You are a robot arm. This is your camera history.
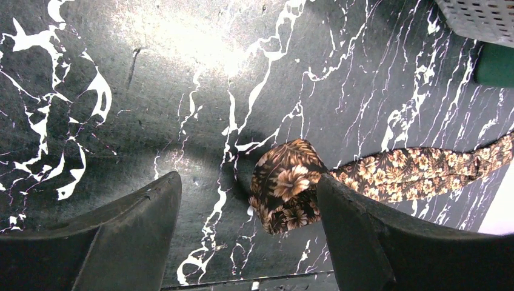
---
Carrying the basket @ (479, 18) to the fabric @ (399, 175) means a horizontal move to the left in the frame.
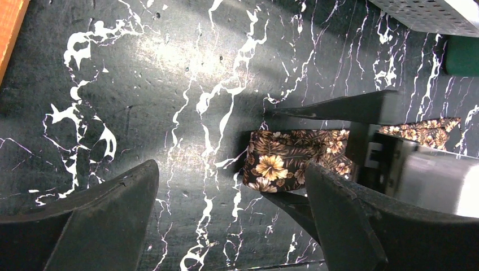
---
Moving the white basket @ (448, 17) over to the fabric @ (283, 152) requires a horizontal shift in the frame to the left.
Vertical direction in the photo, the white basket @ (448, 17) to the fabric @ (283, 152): down.
